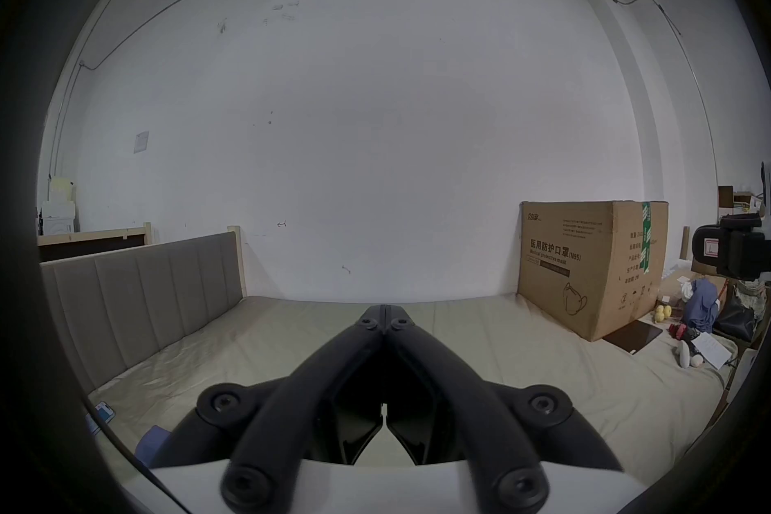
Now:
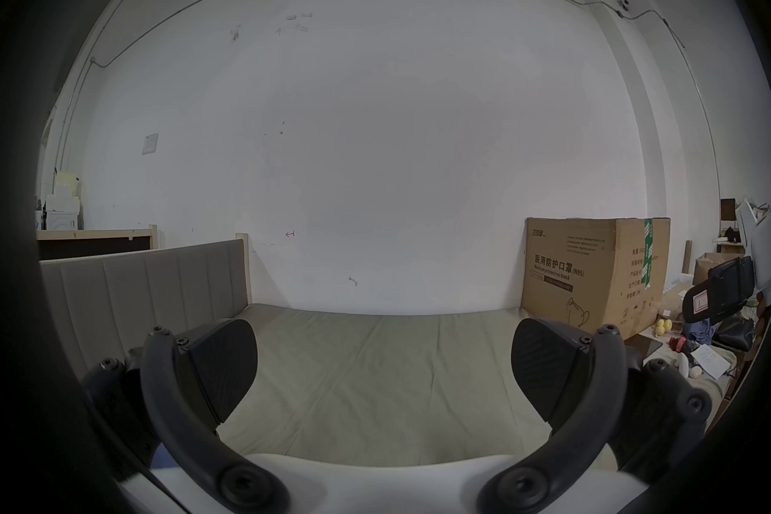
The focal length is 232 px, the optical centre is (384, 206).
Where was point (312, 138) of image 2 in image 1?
[300, 127]
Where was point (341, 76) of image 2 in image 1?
[329, 63]
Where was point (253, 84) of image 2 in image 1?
[241, 76]
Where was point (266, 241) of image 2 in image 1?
[258, 232]
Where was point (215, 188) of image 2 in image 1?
[206, 182]
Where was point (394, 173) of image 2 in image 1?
[384, 159]
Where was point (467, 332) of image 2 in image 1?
[463, 318]
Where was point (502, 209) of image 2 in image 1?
[496, 193]
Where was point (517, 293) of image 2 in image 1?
[513, 278]
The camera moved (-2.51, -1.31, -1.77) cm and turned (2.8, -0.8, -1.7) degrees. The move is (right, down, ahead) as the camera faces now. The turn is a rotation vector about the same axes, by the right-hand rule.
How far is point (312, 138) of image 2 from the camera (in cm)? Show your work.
Match in image 1: (300, 127)
Lens distortion: small
Without the rotation = (300, 127) rotated by (-2.8, 0.8, 1.7) degrees = (307, 137)
Disparity in x = 307 − 312 = -5 px, too small to triangulate
Estimated depth ≈ 114.3 cm
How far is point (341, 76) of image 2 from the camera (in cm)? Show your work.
Match in image 1: (329, 63)
Lens distortion: too large to triangulate
Estimated depth ≈ 115.8 cm
